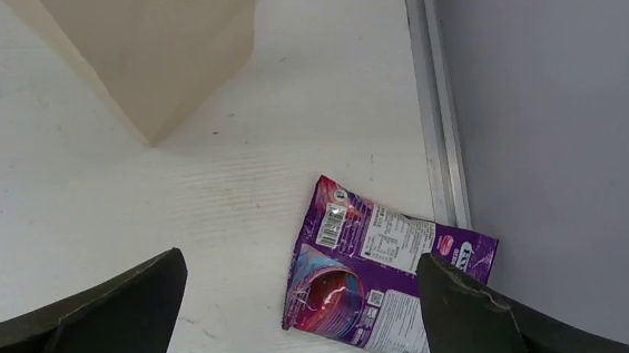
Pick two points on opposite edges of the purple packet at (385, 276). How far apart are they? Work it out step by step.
Real size ≈ 11.7 cm
Edge pixels: (361, 347), (407, 216)
Apparent size = √((407 − 361)² + (347 − 216)²) = 139 px
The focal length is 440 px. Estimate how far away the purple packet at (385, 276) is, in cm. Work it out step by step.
Distance from the camera = focal length × real size ÷ apparent size = 440 × 11.7 ÷ 139 = 37.0 cm
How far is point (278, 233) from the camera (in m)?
0.38
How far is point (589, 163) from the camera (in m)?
0.30
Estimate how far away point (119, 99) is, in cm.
24.7
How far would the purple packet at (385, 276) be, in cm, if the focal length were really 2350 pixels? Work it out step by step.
Distance from the camera = focal length × real size ÷ apparent size = 2350 × 11.7 ÷ 139 = 197.8 cm
